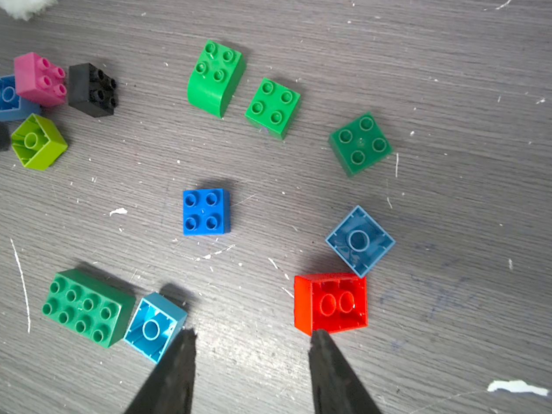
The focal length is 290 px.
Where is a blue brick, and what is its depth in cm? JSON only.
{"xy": [359, 240], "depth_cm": 19.3}
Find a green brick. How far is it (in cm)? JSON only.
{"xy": [86, 303], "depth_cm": 22.5}
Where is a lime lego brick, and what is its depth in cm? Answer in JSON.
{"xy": [219, 68], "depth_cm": 22.6}
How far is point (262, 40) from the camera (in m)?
0.244
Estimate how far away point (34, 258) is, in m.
0.262
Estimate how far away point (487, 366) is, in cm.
18.8
